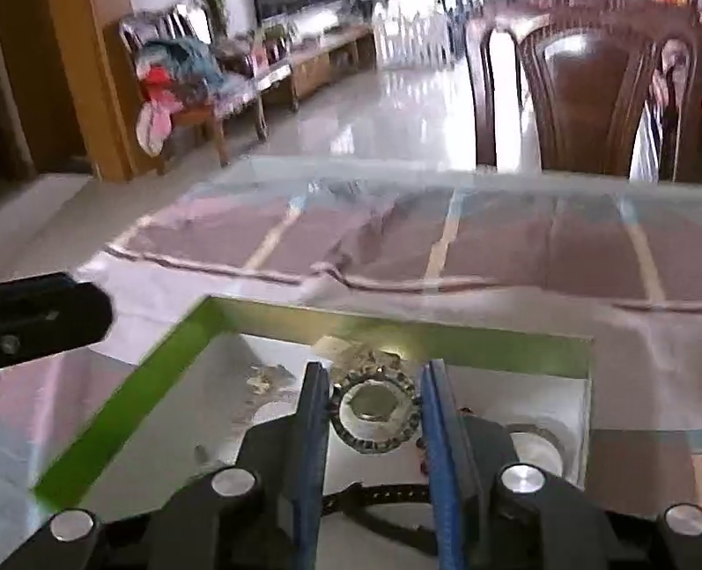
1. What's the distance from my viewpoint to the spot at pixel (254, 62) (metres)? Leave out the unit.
3.34
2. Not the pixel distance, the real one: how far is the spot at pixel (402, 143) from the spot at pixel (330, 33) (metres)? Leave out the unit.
1.97
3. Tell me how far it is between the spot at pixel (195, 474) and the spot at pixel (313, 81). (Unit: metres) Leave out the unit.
4.09
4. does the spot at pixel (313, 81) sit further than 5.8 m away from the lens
No
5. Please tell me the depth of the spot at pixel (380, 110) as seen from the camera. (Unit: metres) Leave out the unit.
3.68
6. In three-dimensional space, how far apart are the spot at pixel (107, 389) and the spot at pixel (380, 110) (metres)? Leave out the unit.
3.53
